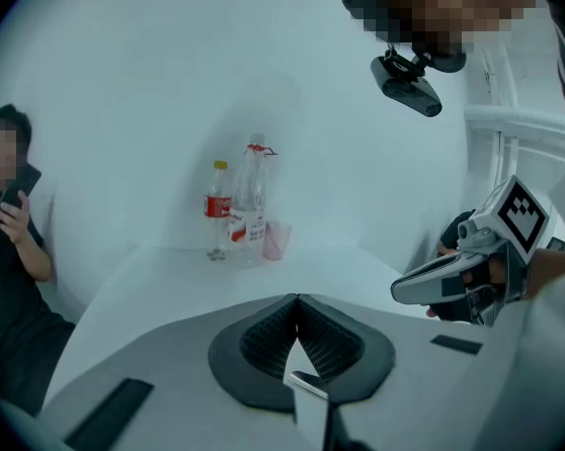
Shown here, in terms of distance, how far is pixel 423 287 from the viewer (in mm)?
112

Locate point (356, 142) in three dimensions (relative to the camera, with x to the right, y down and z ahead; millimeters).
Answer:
(256, -293, 454)

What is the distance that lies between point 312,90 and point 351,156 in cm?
24.8

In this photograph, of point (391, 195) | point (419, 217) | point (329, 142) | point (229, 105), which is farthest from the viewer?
point (419, 217)

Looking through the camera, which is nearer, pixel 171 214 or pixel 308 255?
pixel 171 214

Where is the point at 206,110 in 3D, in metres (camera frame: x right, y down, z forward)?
(-0.189, -0.272, 0.296)

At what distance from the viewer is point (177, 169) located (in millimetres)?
312

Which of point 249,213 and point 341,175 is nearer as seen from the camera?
point 249,213

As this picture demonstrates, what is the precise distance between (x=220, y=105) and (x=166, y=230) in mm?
331

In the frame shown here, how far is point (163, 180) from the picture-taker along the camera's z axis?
0.307 metres

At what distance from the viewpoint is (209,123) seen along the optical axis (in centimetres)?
30.8

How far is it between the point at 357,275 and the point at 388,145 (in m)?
0.555

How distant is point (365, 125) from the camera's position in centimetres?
45.0

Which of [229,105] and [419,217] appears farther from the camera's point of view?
[419,217]

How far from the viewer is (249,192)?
369 millimetres

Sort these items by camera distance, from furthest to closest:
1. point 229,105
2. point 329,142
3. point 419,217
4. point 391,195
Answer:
point 419,217 → point 391,195 → point 329,142 → point 229,105

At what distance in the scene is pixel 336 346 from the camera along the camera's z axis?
63mm

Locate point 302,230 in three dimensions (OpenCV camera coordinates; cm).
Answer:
(6.0, 1.4, 46.2)

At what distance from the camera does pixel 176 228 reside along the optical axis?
1.125 feet

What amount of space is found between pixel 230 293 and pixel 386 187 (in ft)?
2.238

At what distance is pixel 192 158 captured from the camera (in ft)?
1.044

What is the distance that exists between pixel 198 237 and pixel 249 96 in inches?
15.04

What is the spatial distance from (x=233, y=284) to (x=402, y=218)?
2.624 feet
